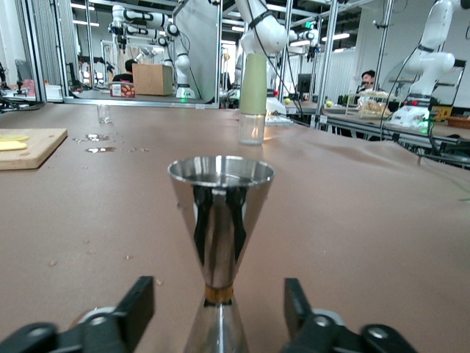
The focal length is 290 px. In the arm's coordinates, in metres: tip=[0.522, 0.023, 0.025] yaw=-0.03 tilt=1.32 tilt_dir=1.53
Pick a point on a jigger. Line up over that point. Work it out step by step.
Jigger: pixel (221, 190)
Where the gripper would land: (219, 291)
Offset right in the picture ≈ 0.001 m
Offset up in the picture ≈ -0.020 m, ignoring height (the point only appears above the landing spot because of the viewpoint)
Picture right, in the arm's axes = (cos(yaw), sin(yaw)) = (cos(-0.03), sin(-0.03)) = (1.000, -0.030)
Picture up, in the arm's axes = (-sin(yaw), cos(yaw)) = (0.030, 1.000)
Move = offset right · picture right + offset up · picture up = 0.001 · (1.000, -0.030) + (-0.020) · (0.030, 1.000) = (0.000, -0.020) m
Goal = tip + move = (0.522, 0.023) + (0.000, -0.020) = (0.522, 0.003) m
Distance to move = √(0.000² + (-0.020)²) = 0.02000 m
Lined up to begin with (within 0.02 m)? 0.02000 ≥ 0.02, so no
